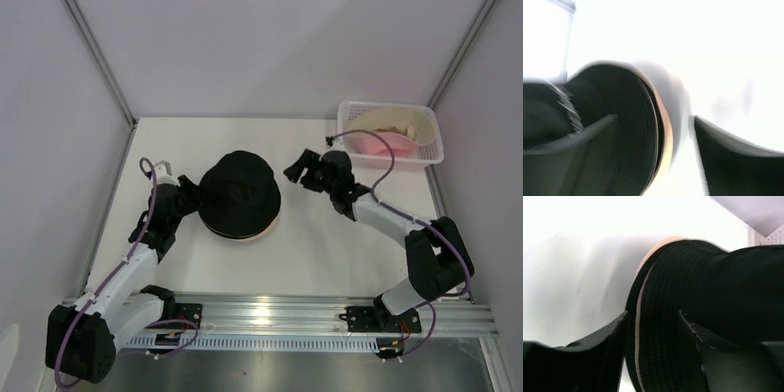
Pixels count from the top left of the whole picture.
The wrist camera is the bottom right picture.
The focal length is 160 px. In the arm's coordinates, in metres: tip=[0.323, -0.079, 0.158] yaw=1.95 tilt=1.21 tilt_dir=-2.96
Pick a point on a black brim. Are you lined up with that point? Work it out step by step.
Black brim: at (653, 359)
Spot straight below the gripper: (642, 315)
Gap right in the image ~ 0.009 m
Gap up in the image ~ -0.041 m
Image right, in the arm's axes = (cos(yaw), sin(yaw)) = (cos(1.95), sin(1.95)) = (-0.370, 0.929)
Image up, in the arm's axes = (-sin(yaw), cos(yaw)) = (-0.929, -0.370)
Move = gap right * image right + gap up * image up = 0.009 * (-0.370, 0.929) + (-0.041) * (-0.929, -0.370) = (0.035, 0.024) m
Target = tip + move = (0.323, -0.079) + (0.035, 0.024) = (0.358, -0.055) m
Length of the move = sqrt(0.035**2 + 0.024**2) = 0.042 m
Lined up (within 0.02 m)? 0.042 >= 0.02, so no
